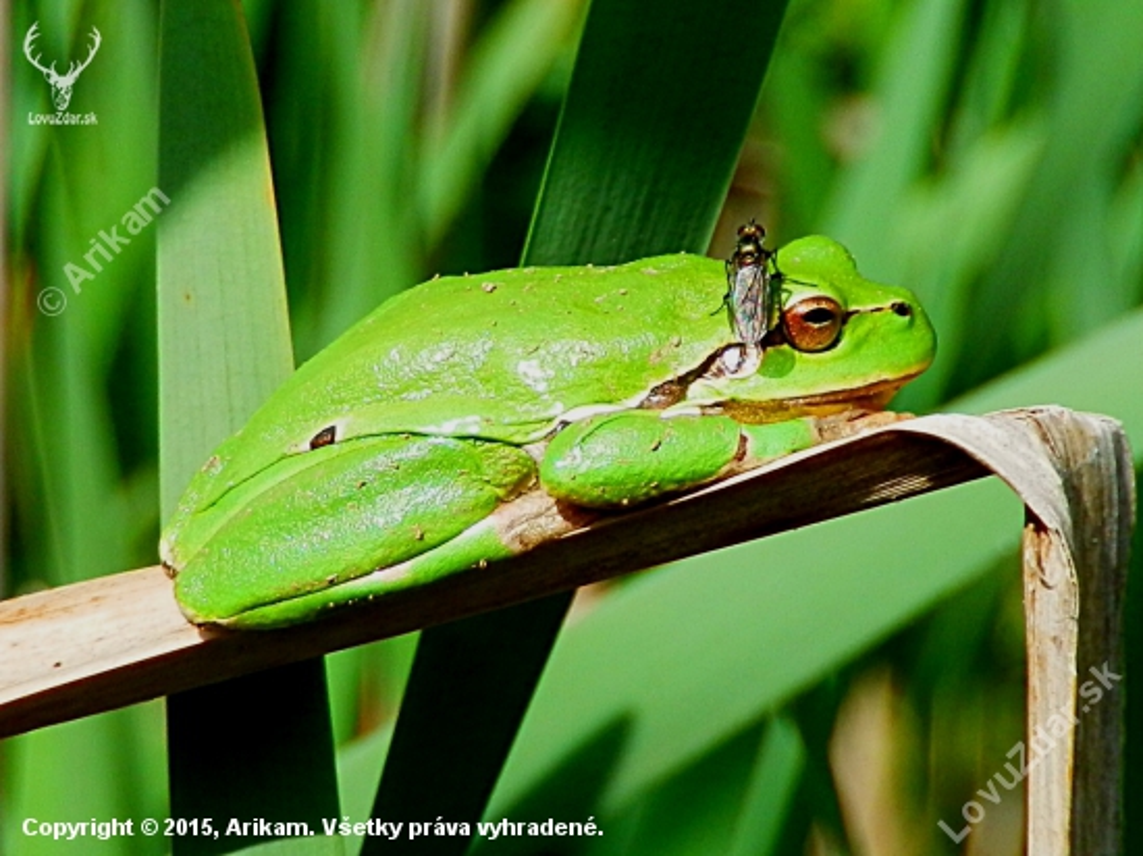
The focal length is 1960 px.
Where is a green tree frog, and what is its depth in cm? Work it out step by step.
Location: (522, 424)
Endpoints: (161, 543), (909, 293)
Size in the image = √((909 − 161)² + (543 − 293)²) = 789 px
Real size ≈ 4.2 cm
Depth = focal length × real size ÷ size in the image = 1960 × 4.2 ÷ 789 = 10.4 cm
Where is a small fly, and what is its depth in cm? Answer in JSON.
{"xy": [751, 289], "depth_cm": 10.7}
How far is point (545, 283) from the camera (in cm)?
10.3
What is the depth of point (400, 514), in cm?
9.8
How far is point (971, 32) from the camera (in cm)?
11.8
